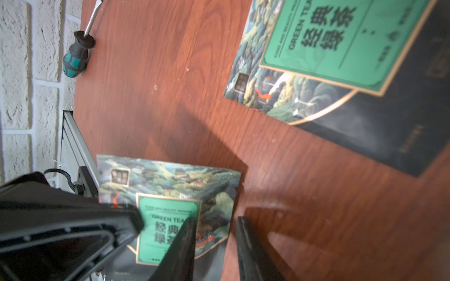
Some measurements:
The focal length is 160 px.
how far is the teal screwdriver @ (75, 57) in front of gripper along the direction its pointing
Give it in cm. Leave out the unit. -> 22.5
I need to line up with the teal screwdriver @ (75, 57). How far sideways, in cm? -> 23.7 to the left
